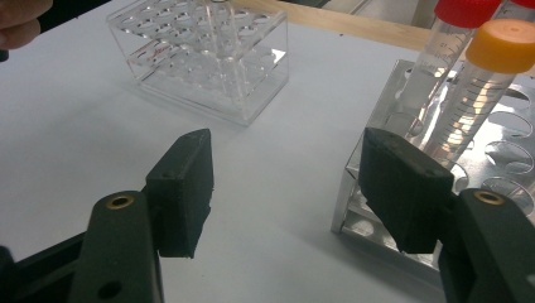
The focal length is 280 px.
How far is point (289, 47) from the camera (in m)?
0.34
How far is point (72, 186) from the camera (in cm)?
22.5
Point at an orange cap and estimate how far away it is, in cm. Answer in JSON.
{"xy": [500, 51], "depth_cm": 9.4}
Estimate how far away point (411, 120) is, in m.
0.15
